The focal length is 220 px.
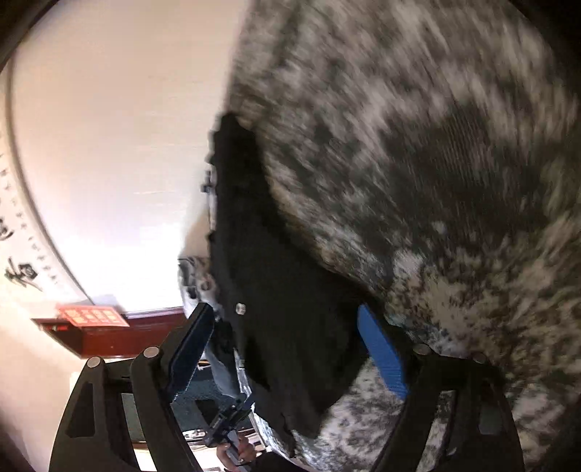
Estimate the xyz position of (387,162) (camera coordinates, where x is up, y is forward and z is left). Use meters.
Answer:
(0.054, 0.125, -0.063)

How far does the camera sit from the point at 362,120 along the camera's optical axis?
135mm

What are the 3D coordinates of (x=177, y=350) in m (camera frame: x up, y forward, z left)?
(-0.040, 0.074, 0.043)

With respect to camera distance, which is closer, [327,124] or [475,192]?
[475,192]

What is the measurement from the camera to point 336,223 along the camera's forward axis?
0.579ft

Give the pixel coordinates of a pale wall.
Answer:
[109, 145]

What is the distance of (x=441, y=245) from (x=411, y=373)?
0.07 meters

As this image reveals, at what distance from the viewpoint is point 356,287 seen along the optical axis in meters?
0.17

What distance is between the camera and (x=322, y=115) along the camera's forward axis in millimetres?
171

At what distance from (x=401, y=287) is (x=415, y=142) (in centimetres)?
8.9

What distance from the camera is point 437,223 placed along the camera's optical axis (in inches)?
3.98

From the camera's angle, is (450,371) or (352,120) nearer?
(450,371)

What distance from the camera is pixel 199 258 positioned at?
3.395 feet

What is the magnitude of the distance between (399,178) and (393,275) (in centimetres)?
6.2

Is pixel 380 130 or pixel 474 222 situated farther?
pixel 380 130

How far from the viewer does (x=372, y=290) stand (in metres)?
0.15

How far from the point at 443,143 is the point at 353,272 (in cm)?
11.3

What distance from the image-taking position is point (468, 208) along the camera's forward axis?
82 millimetres
